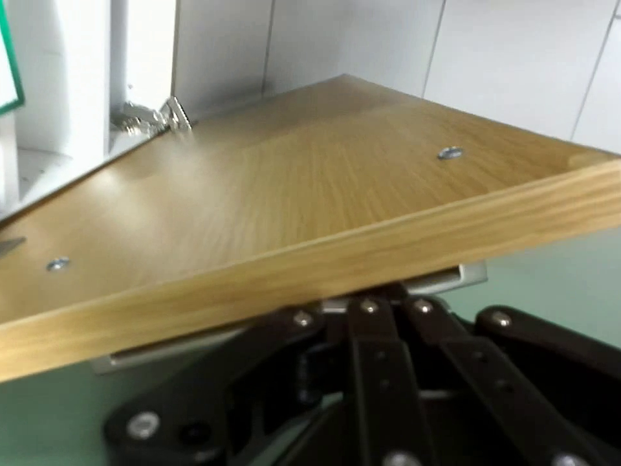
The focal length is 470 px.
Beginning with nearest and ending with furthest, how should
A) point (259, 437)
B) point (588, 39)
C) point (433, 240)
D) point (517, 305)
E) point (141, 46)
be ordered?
point (259, 437) → point (433, 240) → point (517, 305) → point (141, 46) → point (588, 39)

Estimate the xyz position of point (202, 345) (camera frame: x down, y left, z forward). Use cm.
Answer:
(3.6, 3.5, 14.9)

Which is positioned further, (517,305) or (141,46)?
(141,46)

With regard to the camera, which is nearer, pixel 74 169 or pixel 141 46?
pixel 74 169

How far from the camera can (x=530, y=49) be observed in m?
0.892

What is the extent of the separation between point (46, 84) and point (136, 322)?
0.450 meters

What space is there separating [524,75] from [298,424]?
3.107 ft

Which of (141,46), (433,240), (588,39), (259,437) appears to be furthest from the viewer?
(588,39)

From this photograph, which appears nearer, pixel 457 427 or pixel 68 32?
pixel 457 427

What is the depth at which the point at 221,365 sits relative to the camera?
10.0cm

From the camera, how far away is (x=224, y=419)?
0.295 ft

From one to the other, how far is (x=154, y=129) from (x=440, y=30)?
0.544 m

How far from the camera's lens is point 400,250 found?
14.1 cm

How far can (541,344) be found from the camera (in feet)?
0.369

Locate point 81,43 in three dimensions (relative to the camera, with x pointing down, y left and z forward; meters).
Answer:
(-0.196, 0.236, 0.478)

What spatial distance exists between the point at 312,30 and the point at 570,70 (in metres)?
0.483

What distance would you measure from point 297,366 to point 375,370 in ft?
0.099

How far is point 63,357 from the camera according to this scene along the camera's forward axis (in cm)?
14.7

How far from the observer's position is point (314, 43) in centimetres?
86.6

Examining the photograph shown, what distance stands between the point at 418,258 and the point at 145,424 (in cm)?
8.9

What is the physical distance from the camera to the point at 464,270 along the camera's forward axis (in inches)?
5.64

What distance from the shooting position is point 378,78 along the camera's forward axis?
895mm

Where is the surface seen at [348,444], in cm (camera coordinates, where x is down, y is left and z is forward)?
(3.6, -0.7, 8.2)
